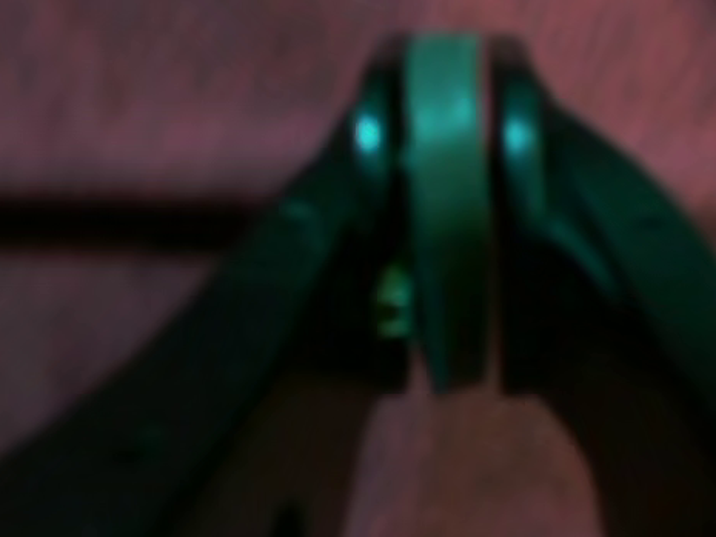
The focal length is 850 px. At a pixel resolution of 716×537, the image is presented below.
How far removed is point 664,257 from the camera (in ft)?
0.23

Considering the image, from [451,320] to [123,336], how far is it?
0.06m

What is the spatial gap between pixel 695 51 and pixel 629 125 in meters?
0.02

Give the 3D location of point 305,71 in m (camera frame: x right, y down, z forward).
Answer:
(-0.008, -0.030, 0.128)

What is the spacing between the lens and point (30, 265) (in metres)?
0.13

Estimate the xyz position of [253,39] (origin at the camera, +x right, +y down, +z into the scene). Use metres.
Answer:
(-0.016, -0.035, 0.128)

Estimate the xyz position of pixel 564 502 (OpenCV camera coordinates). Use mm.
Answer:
(33, 36, 134)

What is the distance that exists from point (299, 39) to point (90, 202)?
0.04m

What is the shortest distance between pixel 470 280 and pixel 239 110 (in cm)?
5.3

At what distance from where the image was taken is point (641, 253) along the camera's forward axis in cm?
7.2

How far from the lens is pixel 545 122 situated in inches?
3.45

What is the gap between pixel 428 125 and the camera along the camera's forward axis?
0.09m

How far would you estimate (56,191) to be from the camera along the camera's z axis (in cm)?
12.7

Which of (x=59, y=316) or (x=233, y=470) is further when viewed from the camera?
(x=59, y=316)

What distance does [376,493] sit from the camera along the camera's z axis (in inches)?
5.23

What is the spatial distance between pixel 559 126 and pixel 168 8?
2.69 inches

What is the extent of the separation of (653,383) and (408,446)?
7.0cm

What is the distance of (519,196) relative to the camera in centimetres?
8.4

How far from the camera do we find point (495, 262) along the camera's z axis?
9.3cm

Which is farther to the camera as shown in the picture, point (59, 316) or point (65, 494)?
point (59, 316)
